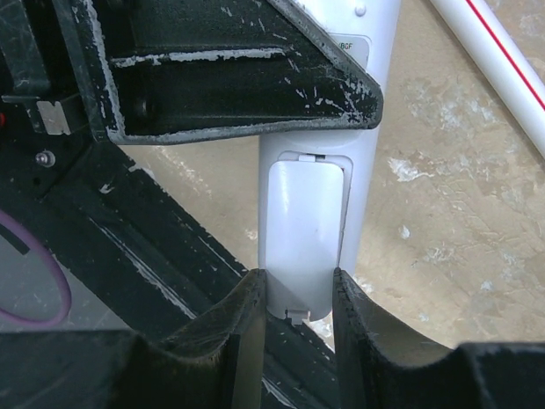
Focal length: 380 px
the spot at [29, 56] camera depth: 10.5 cm
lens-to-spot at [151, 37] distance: 11.3 cm
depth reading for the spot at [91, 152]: 31.3 cm
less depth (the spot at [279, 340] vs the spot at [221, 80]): the spot at [221, 80]
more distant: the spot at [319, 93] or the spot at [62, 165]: the spot at [62, 165]
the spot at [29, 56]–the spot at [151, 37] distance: 3.1 cm
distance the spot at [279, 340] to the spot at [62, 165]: 22.1 cm
